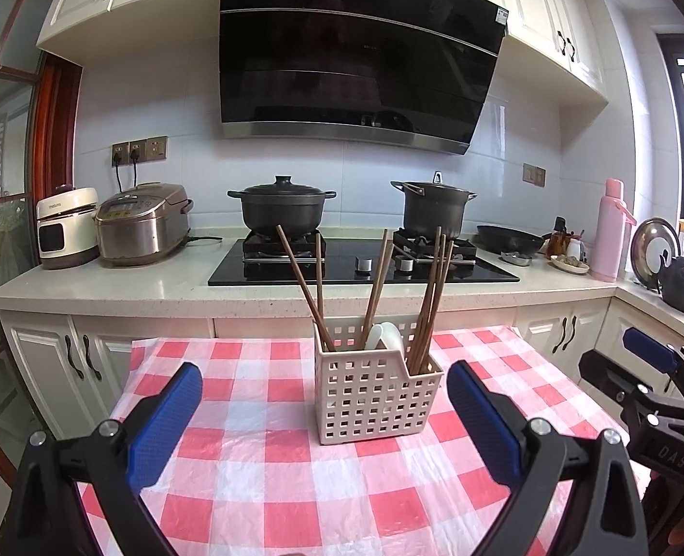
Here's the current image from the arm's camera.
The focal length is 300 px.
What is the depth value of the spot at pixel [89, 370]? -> That's 53 cm.
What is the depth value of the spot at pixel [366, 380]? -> That's 31 cm.
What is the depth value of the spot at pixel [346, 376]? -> That's 31 cm.
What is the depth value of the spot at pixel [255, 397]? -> That's 41 cm.
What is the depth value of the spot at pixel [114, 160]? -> That's 86 cm.
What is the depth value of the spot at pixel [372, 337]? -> That's 34 cm.
